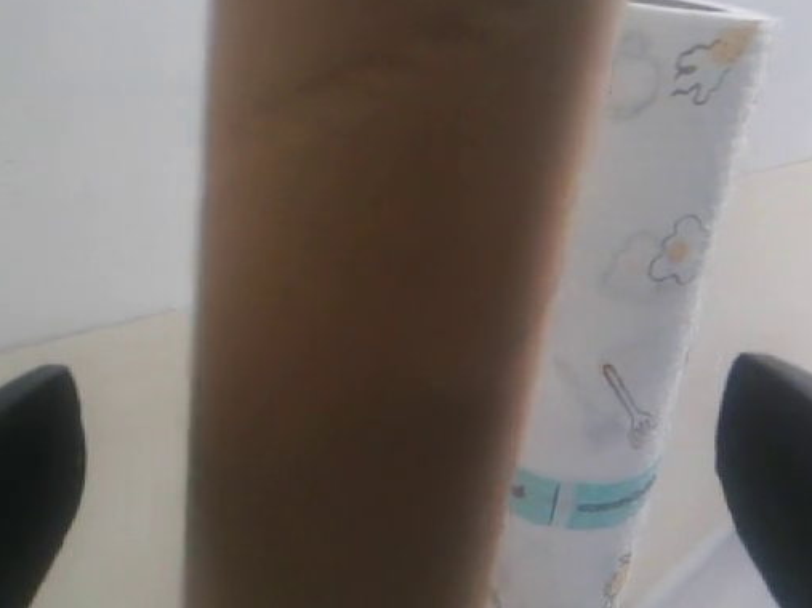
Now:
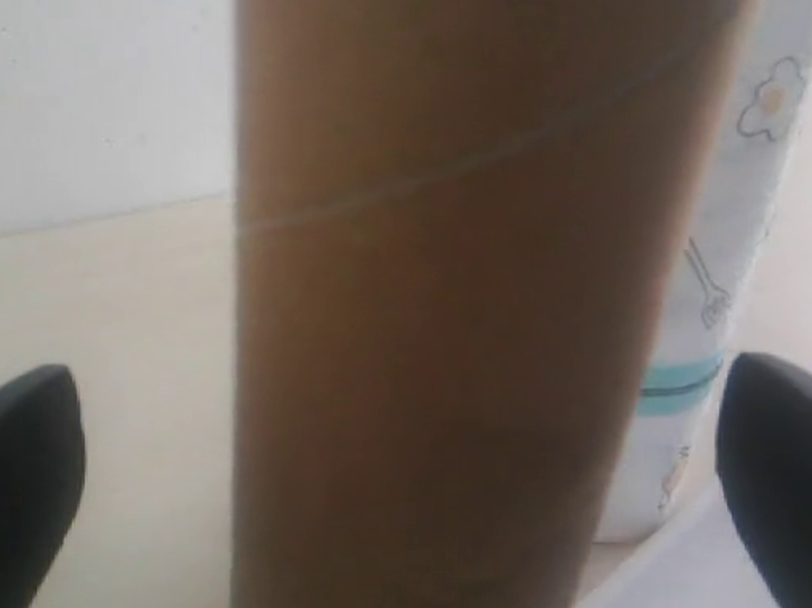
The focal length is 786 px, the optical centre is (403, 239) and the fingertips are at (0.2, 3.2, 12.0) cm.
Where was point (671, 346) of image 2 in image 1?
[602, 465]
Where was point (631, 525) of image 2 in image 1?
out of view
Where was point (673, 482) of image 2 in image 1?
[615, 587]
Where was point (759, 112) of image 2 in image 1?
[667, 261]
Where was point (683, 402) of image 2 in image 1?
[616, 515]
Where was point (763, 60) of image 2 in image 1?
[665, 219]
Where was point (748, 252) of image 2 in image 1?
[669, 377]
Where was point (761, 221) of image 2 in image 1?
[679, 350]
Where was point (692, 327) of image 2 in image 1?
[619, 448]
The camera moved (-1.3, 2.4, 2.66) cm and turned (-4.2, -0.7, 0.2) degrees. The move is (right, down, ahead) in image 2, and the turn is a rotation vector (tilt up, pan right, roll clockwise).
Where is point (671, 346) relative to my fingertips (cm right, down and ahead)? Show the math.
Match in image 1: (602, 465)
Lens distortion: small
Without the rotation = (602, 465) rotated by (4.2, 0.7, -0.2) degrees = (609, 404)
Parallax in x = 609 - 671 = -62 px
Pixels from centre = 609 - 403 = 206 px
Depth = (focal length * move right - pixels from centre * move ahead) / parallax = (786 * (-1.3) - 206 * 2.66) / (-62) = (-1021.8 - 547.96) / (-62) = -1569.76 / (-62) = 25.3 cm
Right of the camera = (x - centre x) * depth / focal length = (671 - 403) * 25.3 / 786 = 8.6 cm
Down from the camera = (y - centre y) * depth / focal length = (346 - 239) * 25.3 / 786 = 3.4 cm
From the fingertips = (right, down, depth) - fingertips = (8.6, 3.4, 25.3) - (0.2, 3.2, 12.0) = (8.4, 0.2, 13.3) cm
If I closed now, would that point be between the fingertips? no
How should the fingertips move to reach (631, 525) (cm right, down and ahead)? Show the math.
Match in image 1: out of view, so can't triangulate
Depth ≈ 29.6 cm
Right of the camera = (x - centre x) * depth / focal length = (631 - 403) * 29.6 / 786 = 8.6 cm
Down from the camera = (y - centre y) * depth / focal length = (525 - 239) * 29.6 / 786 = 10.8 cm
From the fingertips = (right, down, depth) - fingertips = (8.6, 10.8, 29.6) - (0.2, 3.2, 12.0) = (8.4, 7.6, 17.6) cm
If I closed now, would that point be between the fingertips? no
